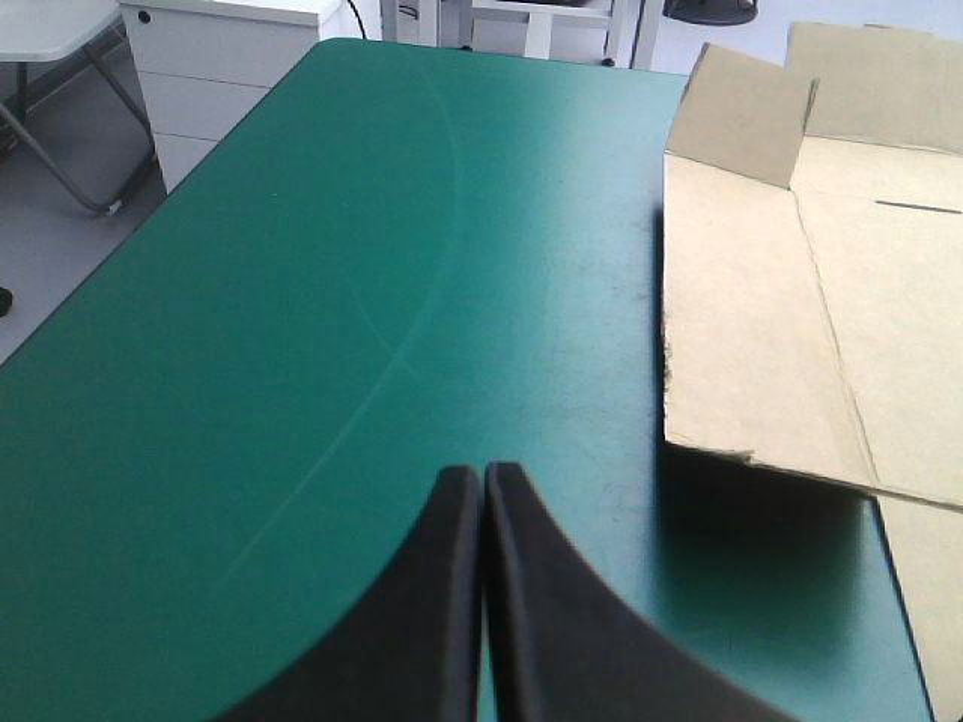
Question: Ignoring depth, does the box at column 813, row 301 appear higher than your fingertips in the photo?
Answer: Yes

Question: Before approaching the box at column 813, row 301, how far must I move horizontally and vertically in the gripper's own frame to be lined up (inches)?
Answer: 7.7 in right / 2.7 in down

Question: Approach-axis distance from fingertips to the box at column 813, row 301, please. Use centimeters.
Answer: Roughly 30.6 cm

